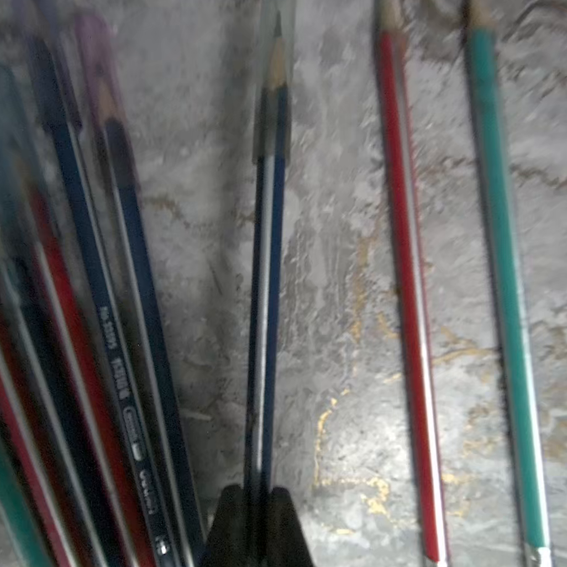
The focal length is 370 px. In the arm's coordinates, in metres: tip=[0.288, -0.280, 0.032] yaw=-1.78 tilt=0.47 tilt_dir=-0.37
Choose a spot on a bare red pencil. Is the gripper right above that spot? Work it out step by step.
Bare red pencil: at (392, 36)
Where the gripper would land: (255, 475)
Offset right in the image ≈ 0.042 m
Offset up in the image ≈ 0.128 m
Image right, in the arm's axes = (cos(yaw), sin(yaw)) = (cos(-1.78), sin(-1.78)) = (-0.208, -0.978)
Image up, in the arm's axes = (-sin(yaw), cos(yaw)) = (0.978, -0.208)
Move = offset right * image right + offset up * image up = 0.042 * (-0.208, -0.978) + 0.128 * (0.978, -0.208) = (0.116, -0.068) m
Target = tip + move = (0.288, -0.280) + (0.116, -0.068) = (0.404, -0.348) m
Length of the move = sqrt(0.116^2 + (-0.068)^2) = 0.134 m
Lined up (within 0.02 m)? 0.134 >= 0.02, so no
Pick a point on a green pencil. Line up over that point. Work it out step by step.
Green pencil: at (487, 108)
Where the gripper would land: (255, 475)
Offset right in the image ≈ 0.072 m
Offset up in the image ≈ 0.107 m
Image right, in the arm's axes = (cos(yaw), sin(yaw)) = (cos(-1.78), sin(-1.78)) = (-0.208, -0.978)
Image up, in the arm's axes = (-sin(yaw), cos(yaw)) = (0.978, -0.208)
Move = offset right * image right + offset up * image up = 0.072 * (-0.208, -0.978) + 0.107 * (0.978, -0.208) = (0.090, -0.093) m
Target = tip + move = (0.288, -0.280) + (0.090, -0.093) = (0.378, -0.373) m
Length of the move = sqrt(0.090^2 + (-0.093)^2) = 0.129 m
Lined up to begin with (within 0.02 m)? 0.129 >= 0.02, so no
